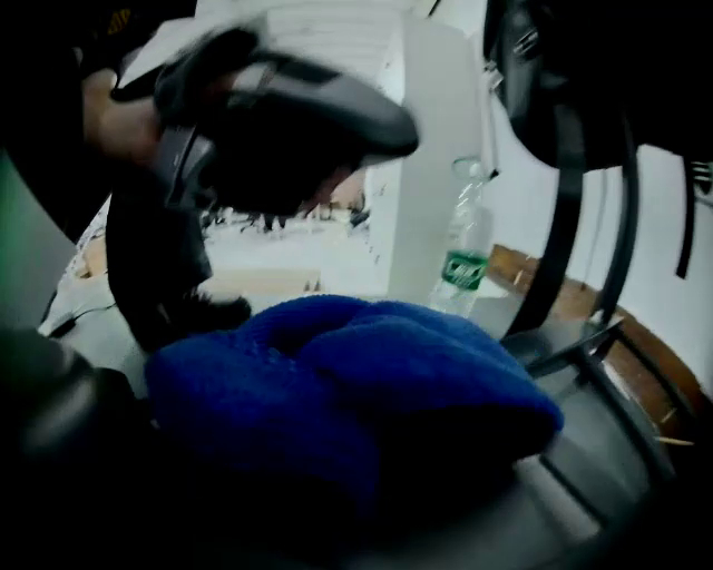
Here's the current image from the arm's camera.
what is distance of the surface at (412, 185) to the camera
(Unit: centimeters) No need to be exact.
72
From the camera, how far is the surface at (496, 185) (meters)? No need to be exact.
0.59
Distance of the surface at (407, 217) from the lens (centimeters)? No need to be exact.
79
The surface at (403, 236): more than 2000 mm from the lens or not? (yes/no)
No
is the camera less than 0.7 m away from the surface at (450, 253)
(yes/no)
Yes
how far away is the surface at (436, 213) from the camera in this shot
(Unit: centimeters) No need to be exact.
78
